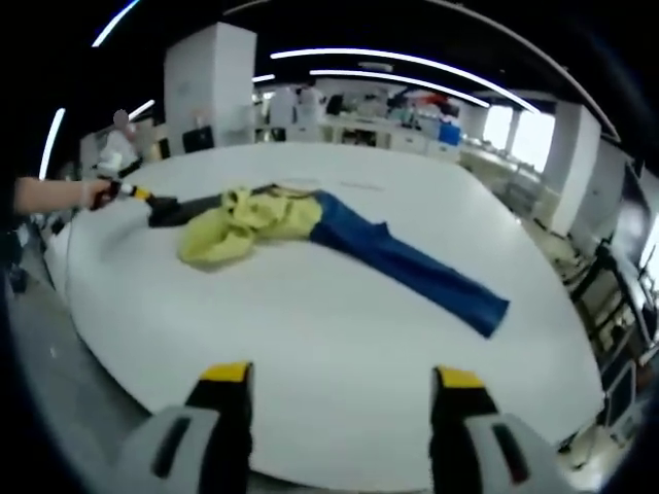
depth of point (248, 270) (centimeters):
28
point (300, 310) vs point (265, 184) nearer:
point (300, 310)
range delta point (426, 166) minus point (314, 178) (centimeters):
25
est. distance point (388, 133) to point (300, 310) (centimeters):
244
